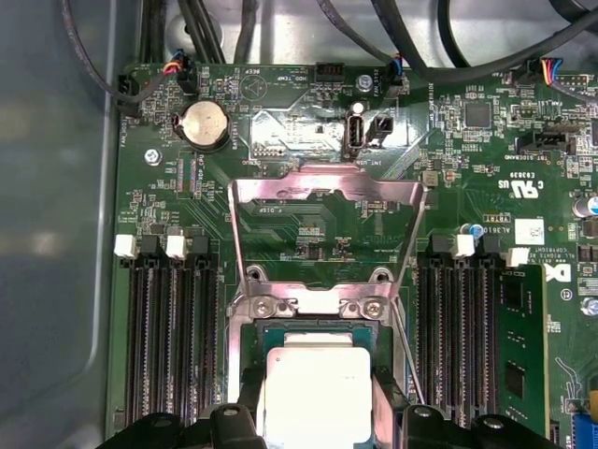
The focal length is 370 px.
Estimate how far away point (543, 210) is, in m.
0.165
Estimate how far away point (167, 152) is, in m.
0.166
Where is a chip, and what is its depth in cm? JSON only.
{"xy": [478, 116], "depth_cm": 16.7}
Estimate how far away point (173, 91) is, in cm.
16.8
